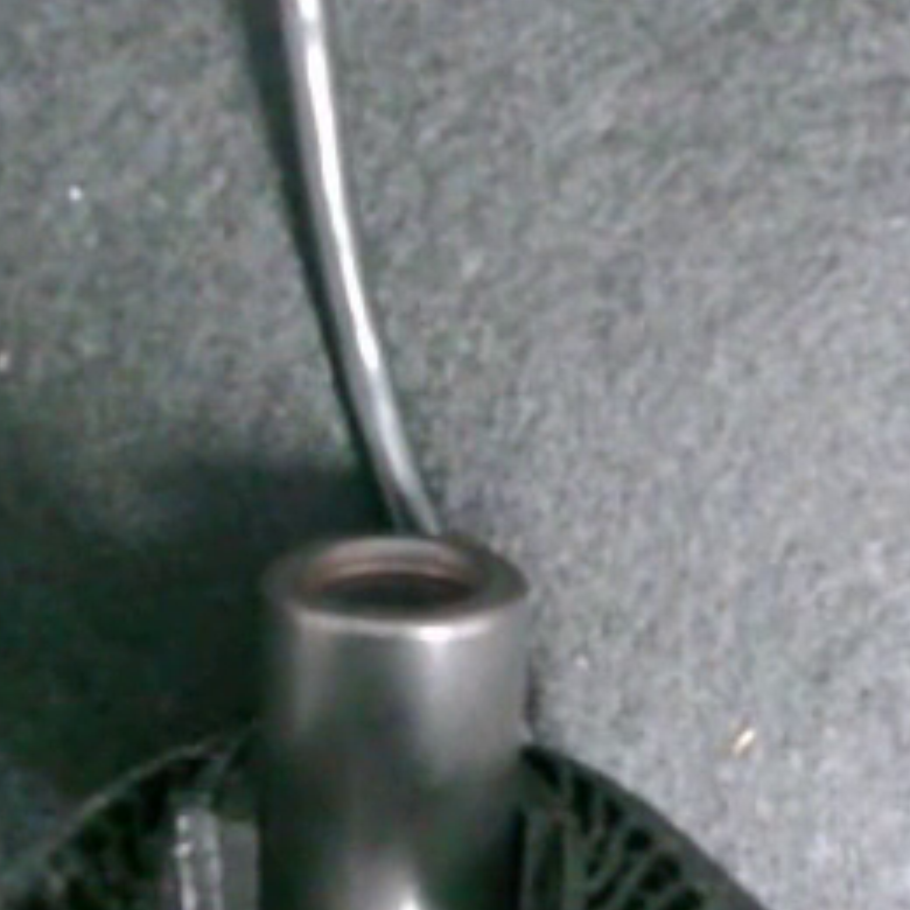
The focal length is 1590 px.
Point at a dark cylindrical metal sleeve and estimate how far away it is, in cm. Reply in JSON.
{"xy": [393, 631], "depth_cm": 10.3}
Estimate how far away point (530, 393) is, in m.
0.125
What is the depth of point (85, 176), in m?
0.122
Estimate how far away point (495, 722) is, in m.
0.107
